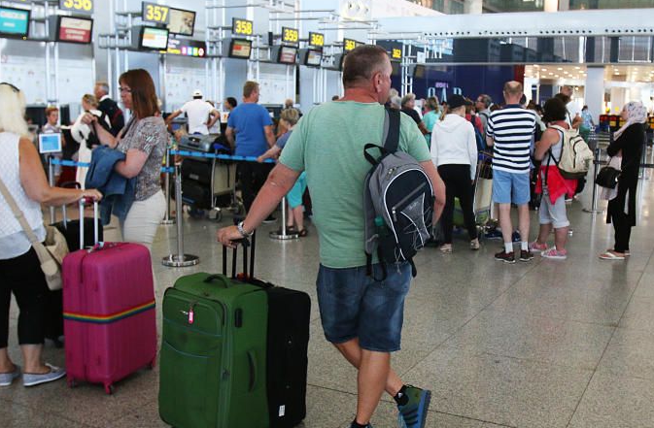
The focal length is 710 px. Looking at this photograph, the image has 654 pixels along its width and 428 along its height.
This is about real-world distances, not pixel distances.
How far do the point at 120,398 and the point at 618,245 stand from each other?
5669 mm

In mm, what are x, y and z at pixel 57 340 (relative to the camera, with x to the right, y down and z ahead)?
(-1721, 810, 4636)

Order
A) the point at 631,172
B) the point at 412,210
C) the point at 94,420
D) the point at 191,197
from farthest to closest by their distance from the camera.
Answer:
the point at 191,197 > the point at 631,172 > the point at 94,420 > the point at 412,210

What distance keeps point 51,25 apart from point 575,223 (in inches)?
383

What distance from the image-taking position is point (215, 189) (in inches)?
381

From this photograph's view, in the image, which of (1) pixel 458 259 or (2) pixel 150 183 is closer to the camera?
(2) pixel 150 183

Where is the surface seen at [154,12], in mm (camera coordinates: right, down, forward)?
(-3587, -4204, 15004)

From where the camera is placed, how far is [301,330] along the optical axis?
3216 mm

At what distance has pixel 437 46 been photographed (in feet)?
92.6

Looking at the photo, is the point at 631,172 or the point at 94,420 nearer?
the point at 94,420

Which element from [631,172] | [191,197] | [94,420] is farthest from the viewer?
[191,197]

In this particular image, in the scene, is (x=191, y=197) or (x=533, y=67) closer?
(x=191, y=197)

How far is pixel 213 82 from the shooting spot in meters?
18.1

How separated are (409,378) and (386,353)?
115cm

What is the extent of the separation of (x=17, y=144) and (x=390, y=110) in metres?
1.99

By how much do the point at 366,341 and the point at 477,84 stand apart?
26.4 metres

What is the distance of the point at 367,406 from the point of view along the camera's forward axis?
3.08 m

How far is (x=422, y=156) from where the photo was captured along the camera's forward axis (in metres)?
2.93

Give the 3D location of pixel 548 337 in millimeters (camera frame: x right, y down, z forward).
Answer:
(1516, 844, 4799)

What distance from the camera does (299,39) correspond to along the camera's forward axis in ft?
66.4

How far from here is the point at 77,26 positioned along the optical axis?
13324 millimetres

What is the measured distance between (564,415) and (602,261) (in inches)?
164

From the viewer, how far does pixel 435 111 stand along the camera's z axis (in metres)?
11.1
